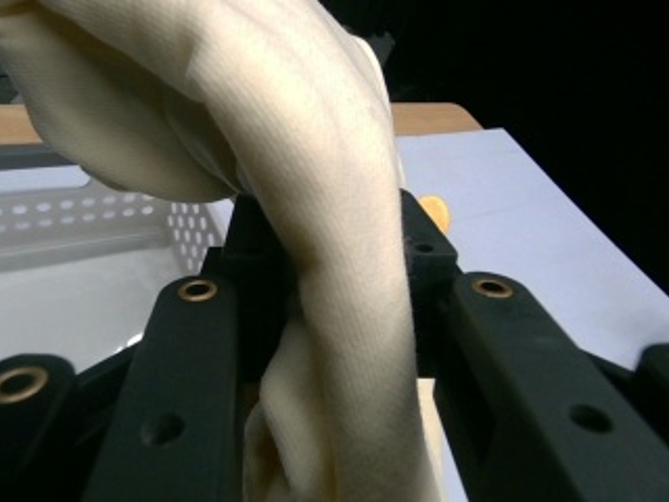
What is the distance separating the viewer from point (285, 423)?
0.272 ft

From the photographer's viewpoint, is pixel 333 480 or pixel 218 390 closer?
pixel 218 390

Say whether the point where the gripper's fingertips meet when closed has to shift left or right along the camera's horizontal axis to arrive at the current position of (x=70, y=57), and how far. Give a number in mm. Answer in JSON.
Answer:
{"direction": "left", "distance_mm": 50}

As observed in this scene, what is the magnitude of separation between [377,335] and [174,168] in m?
0.065

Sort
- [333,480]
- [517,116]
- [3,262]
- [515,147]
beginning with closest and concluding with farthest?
[333,480]
[3,262]
[515,147]
[517,116]

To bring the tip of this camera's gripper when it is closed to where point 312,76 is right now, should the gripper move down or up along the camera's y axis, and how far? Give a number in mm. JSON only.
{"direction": "up", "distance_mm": 25}

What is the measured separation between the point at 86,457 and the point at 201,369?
21 millimetres

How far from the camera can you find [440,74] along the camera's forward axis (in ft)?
4.715

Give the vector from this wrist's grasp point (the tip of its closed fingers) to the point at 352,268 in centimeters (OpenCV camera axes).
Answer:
(0.7, 0.7, -3.3)

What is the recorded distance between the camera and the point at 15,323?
0.920 ft

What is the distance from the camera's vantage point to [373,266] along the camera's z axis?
0.076 m

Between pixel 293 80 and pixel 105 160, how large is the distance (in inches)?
2.23

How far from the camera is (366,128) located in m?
0.081

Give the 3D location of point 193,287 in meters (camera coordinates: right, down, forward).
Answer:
(-0.025, 0.006, 0.079)

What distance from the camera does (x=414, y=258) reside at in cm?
8.7

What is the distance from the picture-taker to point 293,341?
0.085m

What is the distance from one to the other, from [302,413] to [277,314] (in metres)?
0.019

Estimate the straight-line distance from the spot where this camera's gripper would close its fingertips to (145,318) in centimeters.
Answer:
25.6

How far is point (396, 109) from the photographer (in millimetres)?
703

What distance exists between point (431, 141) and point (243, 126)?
0.613 m

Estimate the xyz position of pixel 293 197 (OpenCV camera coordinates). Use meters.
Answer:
(-0.007, -0.009, 0.073)

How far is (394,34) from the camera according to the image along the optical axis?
1583 millimetres

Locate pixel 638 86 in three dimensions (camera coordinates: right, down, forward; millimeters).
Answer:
(635, -344, 1000)

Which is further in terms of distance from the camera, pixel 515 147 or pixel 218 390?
pixel 515 147

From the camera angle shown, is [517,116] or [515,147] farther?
[517,116]

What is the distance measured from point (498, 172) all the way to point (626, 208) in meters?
0.524

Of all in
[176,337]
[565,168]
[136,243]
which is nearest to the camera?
[176,337]
